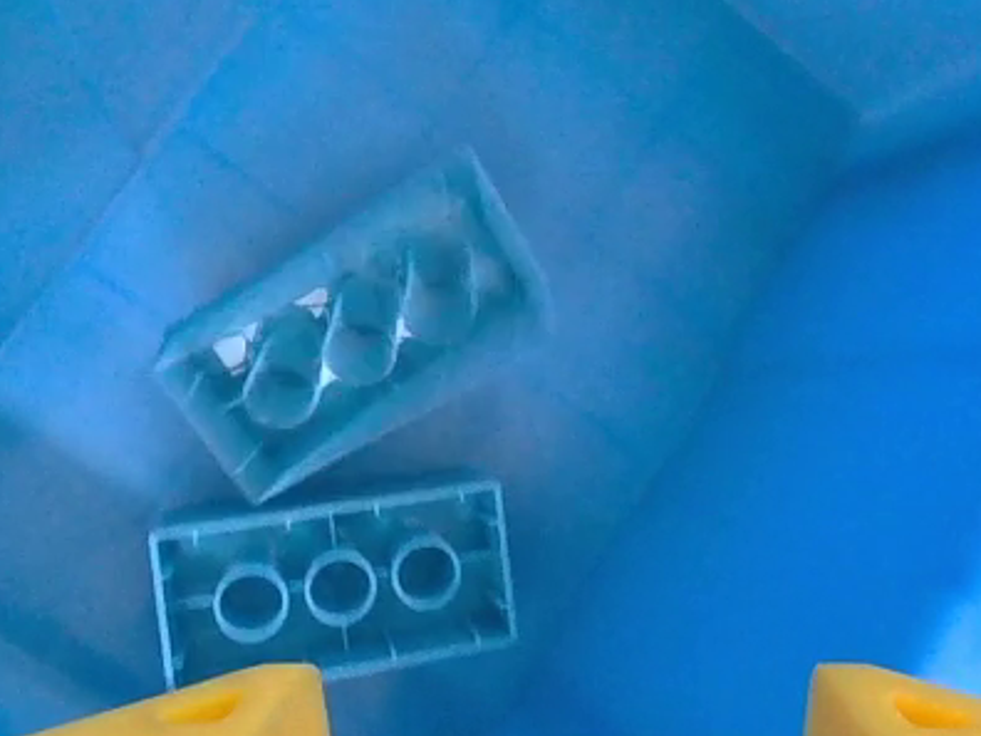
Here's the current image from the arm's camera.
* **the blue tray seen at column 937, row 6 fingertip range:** 16.1 cm
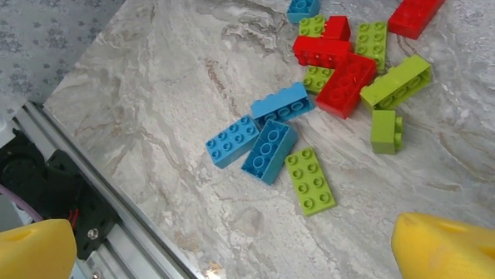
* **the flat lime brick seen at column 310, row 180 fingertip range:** 24.2 cm
